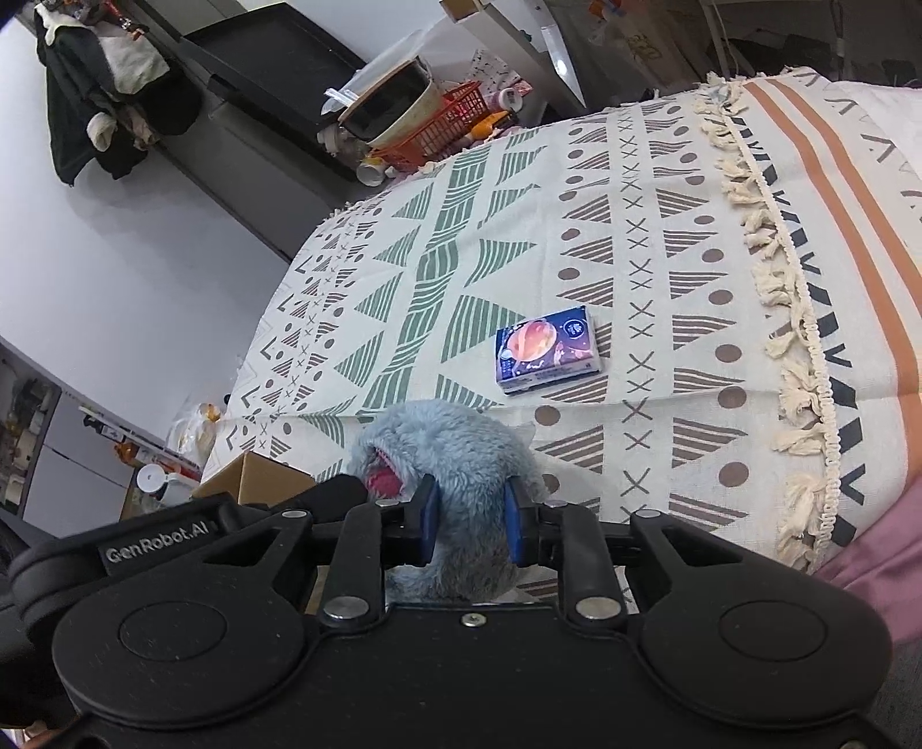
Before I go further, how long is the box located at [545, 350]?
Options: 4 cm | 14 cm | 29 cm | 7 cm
7 cm
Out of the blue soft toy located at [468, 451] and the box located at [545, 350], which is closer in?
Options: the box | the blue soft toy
the blue soft toy
